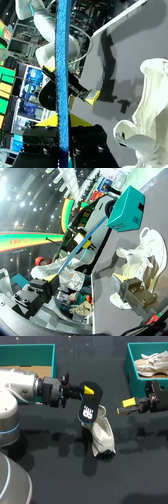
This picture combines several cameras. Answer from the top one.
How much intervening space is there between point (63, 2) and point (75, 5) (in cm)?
305.2

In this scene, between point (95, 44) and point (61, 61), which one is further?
point (95, 44)

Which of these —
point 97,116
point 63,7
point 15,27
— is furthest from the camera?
point 15,27

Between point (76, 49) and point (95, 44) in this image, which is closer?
point (76, 49)

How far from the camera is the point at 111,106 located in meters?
0.485

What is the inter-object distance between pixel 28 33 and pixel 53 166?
237.0 centimetres

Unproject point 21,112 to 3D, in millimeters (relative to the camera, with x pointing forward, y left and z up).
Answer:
(6199, 3500, -1757)

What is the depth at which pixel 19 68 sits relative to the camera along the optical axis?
21.537 ft

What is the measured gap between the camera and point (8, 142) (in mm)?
5597

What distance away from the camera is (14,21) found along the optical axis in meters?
5.422

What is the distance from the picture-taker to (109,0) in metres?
2.502

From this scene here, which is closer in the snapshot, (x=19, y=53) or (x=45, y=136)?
(x=45, y=136)

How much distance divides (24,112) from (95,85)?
6.759 m

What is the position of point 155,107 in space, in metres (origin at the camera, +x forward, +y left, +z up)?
(0.239, -0.163, -0.058)

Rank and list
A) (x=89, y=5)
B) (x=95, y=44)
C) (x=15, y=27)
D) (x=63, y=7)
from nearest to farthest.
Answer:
(x=63, y=7), (x=95, y=44), (x=15, y=27), (x=89, y=5)

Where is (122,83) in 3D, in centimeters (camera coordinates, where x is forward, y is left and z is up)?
(45.7, -14.8, -0.1)

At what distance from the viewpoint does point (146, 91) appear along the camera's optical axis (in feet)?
0.797

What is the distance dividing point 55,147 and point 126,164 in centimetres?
34.2

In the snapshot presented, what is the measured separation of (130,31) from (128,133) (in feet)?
1.413

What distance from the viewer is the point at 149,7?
349 millimetres

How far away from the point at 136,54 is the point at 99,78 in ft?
0.931

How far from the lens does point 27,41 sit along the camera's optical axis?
6.493ft

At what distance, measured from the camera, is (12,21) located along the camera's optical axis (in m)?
5.415
